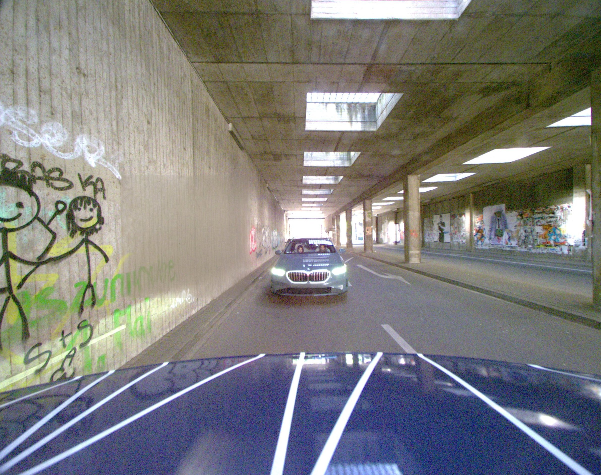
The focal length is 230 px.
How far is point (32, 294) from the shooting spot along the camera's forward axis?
1829mm

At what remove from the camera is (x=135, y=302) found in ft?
9.60

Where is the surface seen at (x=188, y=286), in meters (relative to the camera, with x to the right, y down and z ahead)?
(-2.10, 0.93, 4.29)

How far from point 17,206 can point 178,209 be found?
7.37 feet

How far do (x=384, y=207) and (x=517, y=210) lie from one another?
14.8 metres

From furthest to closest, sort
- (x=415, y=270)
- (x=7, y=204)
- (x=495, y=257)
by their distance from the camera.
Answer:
(x=495, y=257) → (x=415, y=270) → (x=7, y=204)

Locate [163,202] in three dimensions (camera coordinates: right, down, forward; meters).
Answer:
(-2.16, -0.55, 3.61)

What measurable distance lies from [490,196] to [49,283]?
21028 mm

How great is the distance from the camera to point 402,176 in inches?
431

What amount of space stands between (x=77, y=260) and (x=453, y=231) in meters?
23.6

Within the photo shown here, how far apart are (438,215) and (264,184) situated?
57.8 feet

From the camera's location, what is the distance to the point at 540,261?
11.8 meters

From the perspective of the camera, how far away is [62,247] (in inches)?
81.6

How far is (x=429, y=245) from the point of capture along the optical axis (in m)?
23.7

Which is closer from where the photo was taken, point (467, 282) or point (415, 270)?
point (467, 282)

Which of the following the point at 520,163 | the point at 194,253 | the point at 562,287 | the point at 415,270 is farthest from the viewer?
the point at 520,163

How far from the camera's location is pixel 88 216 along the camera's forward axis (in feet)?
7.62

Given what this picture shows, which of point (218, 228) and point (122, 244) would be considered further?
point (218, 228)

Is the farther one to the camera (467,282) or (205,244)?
(467,282)

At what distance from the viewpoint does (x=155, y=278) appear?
10.9ft

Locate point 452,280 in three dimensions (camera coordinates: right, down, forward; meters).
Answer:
(4.79, 1.36, 7.16)

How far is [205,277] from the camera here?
16.7 ft

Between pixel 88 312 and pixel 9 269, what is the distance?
0.78 m
